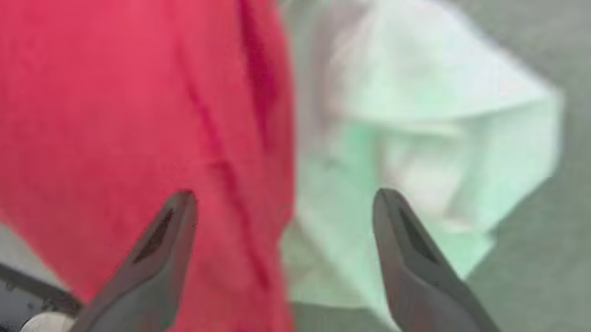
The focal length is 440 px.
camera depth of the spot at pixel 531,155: 133 millimetres
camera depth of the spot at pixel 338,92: 127 millimetres
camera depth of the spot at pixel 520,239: 143 millimetres
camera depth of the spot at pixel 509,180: 134 millimetres
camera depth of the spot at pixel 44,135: 145 millimetres
